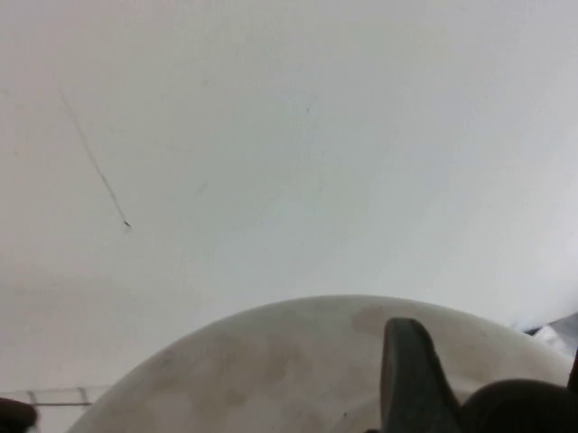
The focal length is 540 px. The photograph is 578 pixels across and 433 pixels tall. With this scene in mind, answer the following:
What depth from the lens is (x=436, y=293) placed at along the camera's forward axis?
830 mm

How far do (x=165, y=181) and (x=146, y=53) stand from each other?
0.351 feet

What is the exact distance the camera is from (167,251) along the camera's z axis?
465mm

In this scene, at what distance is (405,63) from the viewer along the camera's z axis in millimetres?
467

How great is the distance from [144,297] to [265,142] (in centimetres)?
18.0

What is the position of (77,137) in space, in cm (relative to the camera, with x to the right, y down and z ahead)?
(-13.6, -5.2, 34.8)

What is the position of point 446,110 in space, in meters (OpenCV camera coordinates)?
(0.154, -0.107, 0.536)

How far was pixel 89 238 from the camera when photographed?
16.13 inches

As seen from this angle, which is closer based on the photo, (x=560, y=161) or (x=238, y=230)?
(x=238, y=230)

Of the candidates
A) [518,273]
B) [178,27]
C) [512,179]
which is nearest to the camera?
[178,27]

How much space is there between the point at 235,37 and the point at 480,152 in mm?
357

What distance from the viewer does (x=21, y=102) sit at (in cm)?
31.3

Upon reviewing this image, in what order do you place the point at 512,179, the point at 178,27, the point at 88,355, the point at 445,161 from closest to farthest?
the point at 178,27 → the point at 88,355 → the point at 445,161 → the point at 512,179

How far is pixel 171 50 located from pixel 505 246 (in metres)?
0.670

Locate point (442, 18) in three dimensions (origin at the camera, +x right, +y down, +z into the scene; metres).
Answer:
(0.125, -0.166, 0.451)

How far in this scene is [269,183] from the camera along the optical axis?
48.1cm

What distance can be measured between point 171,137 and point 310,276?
28.2 centimetres

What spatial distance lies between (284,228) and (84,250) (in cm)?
19.4

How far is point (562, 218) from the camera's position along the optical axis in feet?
2.980

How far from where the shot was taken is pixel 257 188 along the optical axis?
18.78 inches

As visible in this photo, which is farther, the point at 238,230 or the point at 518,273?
the point at 518,273

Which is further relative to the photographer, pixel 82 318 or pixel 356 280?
pixel 356 280

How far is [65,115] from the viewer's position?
334 millimetres
